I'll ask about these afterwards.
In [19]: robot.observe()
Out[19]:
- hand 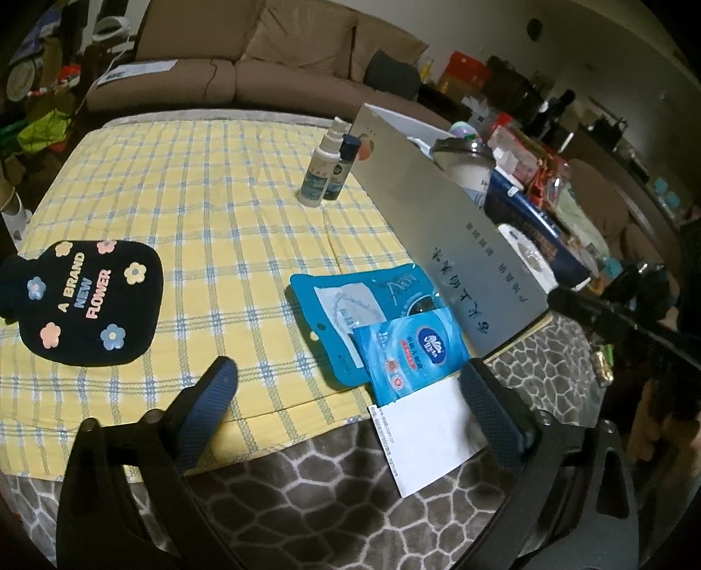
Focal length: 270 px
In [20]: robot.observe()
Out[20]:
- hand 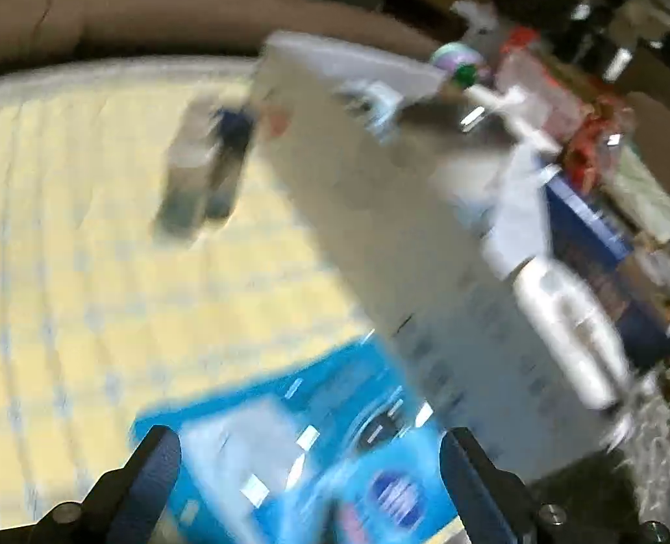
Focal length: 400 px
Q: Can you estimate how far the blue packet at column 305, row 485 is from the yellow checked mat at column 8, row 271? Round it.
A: 22 cm.
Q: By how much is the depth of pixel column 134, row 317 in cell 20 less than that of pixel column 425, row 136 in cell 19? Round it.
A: 25 cm.
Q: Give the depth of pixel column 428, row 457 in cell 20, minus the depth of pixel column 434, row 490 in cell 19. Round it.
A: 5 cm.
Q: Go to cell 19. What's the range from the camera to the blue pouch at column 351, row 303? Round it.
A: 24 cm.
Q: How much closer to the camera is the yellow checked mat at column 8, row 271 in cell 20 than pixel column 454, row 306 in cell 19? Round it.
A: 8 cm.
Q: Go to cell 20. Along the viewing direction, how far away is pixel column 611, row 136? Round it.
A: 56 cm.
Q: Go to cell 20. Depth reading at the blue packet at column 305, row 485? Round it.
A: 17 cm.
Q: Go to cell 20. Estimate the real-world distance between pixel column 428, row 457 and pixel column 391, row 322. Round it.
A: 9 cm.
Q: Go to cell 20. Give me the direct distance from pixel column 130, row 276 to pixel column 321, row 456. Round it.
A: 16 cm.
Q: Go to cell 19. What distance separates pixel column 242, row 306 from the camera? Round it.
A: 20 cm.
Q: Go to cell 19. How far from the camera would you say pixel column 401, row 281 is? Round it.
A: 27 cm.
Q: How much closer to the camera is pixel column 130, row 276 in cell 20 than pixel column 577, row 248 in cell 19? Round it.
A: 26 cm.
